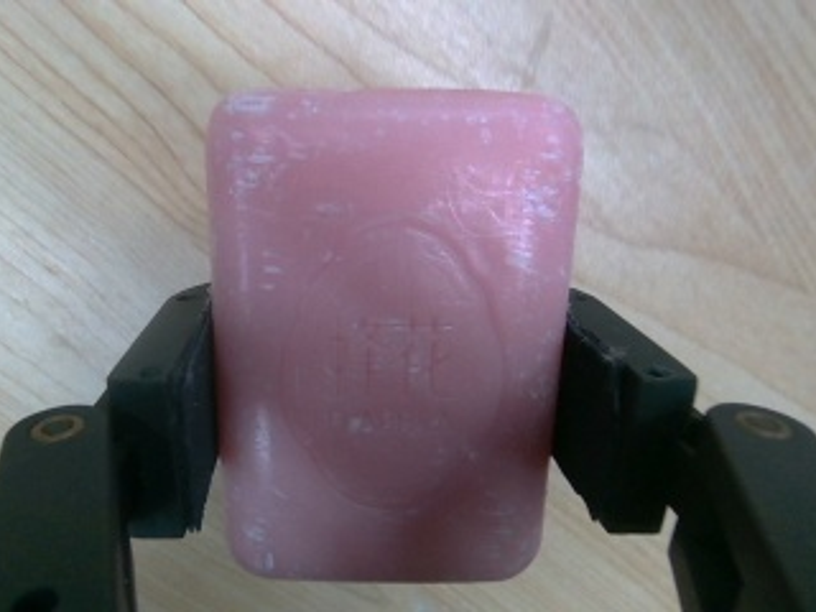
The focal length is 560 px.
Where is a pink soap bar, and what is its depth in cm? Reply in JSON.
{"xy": [393, 332], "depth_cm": 7.7}
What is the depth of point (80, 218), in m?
0.118
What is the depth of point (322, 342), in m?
0.077
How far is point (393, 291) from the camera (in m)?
0.076
